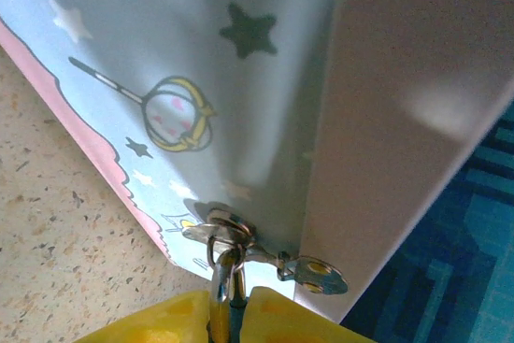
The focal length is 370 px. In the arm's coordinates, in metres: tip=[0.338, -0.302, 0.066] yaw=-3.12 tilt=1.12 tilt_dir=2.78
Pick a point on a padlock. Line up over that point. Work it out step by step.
Padlock: pixel (220, 301)
Spot straight below the gripper: (70, 228)
Gap right in the picture: about -0.006 m, after correcting for the viewing angle (in raw pixels, the point is right of the landing spot)
Gap up in the picture: about 0.018 m, after correcting for the viewing angle (in raw pixels, the point is below the landing spot)
Picture right, in the arm's axes = (cos(yaw), sin(yaw)) = (cos(-3.12), sin(-3.12)) = (-1.000, -0.022)
Picture up, in the arm's axes = (-sin(yaw), cos(yaw)) = (0.022, -1.000)
Move = gap right * picture right + gap up * picture up = -0.006 * (-1.000, -0.022) + 0.018 * (0.022, -1.000) = (0.006, -0.018) m
Target = tip + move = (0.338, -0.302) + (0.006, -0.018) = (0.344, -0.320) m
Distance to move = sqrt(0.006^2 + (-0.018)^2) = 0.019 m
Lined up before the move (within 0.02 m)? 0.019 < 0.02, so yes
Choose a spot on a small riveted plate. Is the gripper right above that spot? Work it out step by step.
Small riveted plate: pixel (321, 276)
Spot straight below the gripper: (70, 228)
Gap right in the picture: about 0.016 m
Gap up in the picture: about 0.008 m, after correcting for the viewing angle (in raw pixels, the point is below the landing spot)
Picture right, in the arm's axes = (cos(yaw), sin(yaw)) = (cos(-3.12), sin(-3.12)) = (-1.000, -0.022)
Picture up, in the arm's axes = (-sin(yaw), cos(yaw)) = (0.022, -1.000)
Move = gap right * picture right + gap up * picture up = 0.016 * (-1.000, -0.022) + 0.008 * (0.022, -1.000) = (-0.016, -0.008) m
Target = tip + move = (0.338, -0.302) + (-0.016, -0.008) = (0.322, -0.310) m
Distance to move = sqrt((-0.016)^2 + (-0.008)^2) = 0.018 m
Lined up (within 0.02 m)? 0.018 < 0.02, so yes
